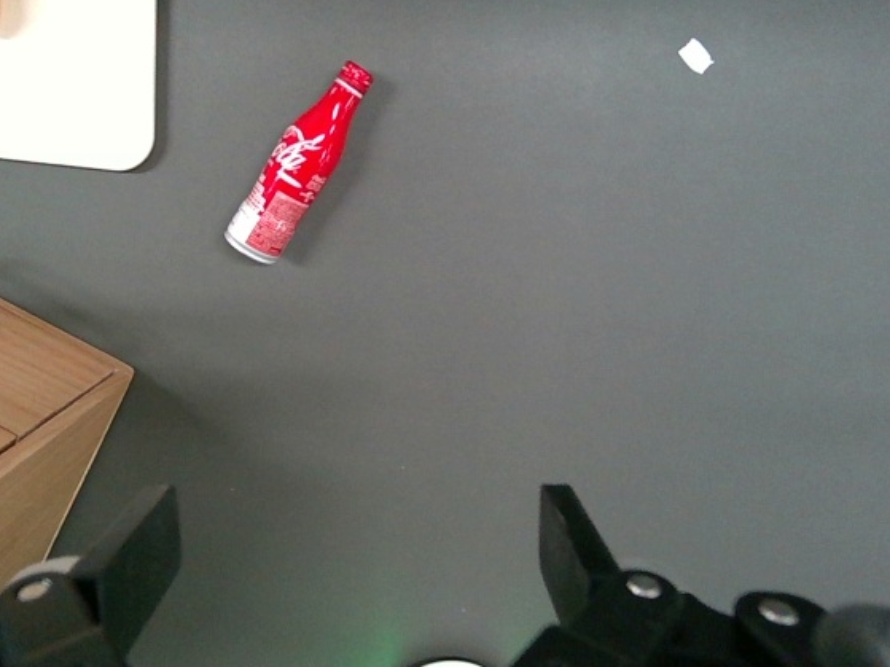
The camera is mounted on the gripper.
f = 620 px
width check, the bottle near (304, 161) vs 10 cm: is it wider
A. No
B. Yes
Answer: A
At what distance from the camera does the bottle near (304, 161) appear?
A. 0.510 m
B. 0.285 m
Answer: A
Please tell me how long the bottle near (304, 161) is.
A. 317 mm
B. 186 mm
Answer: B
